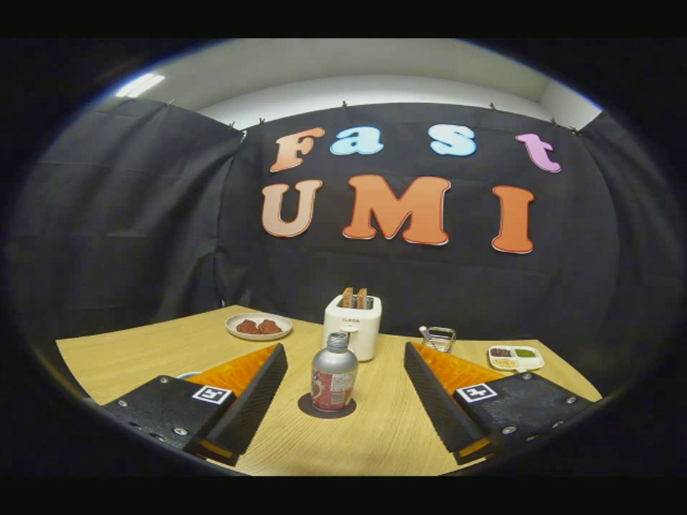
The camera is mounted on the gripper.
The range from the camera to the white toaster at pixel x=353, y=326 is 514 mm.
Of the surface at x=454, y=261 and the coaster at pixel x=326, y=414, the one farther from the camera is the surface at x=454, y=261.
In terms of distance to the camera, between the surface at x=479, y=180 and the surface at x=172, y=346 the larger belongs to the surface at x=479, y=180.
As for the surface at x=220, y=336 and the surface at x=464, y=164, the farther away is the surface at x=464, y=164.
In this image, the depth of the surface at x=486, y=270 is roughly 704 mm.
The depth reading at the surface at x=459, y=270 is 736 mm.
